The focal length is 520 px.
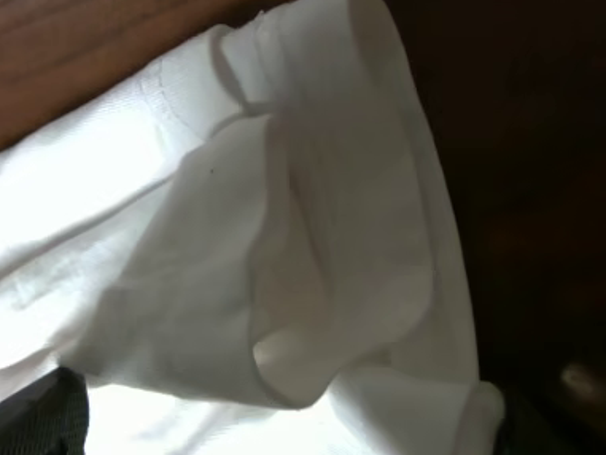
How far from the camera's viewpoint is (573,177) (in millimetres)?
80

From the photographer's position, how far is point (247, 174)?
3.74 inches

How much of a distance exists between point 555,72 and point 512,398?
0.171 feet

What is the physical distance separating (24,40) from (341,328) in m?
0.106

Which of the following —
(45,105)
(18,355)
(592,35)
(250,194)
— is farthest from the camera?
(18,355)

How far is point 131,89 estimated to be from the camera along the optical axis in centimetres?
11.0

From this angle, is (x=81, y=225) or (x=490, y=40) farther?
(x=81, y=225)

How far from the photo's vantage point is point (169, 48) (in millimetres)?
107

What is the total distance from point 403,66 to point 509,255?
3.6 centimetres

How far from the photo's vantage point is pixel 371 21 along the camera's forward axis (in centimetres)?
8.5

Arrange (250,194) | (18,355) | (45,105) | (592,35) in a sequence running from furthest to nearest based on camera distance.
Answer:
(18,355) → (45,105) → (250,194) → (592,35)

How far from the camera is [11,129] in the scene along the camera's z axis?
0.453ft

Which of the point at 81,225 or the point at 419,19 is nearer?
the point at 419,19

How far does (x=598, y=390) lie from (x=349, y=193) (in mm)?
53

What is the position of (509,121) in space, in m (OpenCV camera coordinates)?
(0.032, -0.017, 0.082)

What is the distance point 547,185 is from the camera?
82 mm

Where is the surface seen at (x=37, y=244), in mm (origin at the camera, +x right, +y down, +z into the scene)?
(-75, 5, 143)

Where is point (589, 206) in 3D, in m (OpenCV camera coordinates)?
(0.044, -0.003, 0.080)

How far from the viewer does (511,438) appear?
8.4 cm

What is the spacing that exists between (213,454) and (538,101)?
10.6 cm

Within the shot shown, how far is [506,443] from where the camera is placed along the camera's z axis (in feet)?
0.280

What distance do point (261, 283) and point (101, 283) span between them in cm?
5.8

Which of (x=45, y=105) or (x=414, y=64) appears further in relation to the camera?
(x=45, y=105)
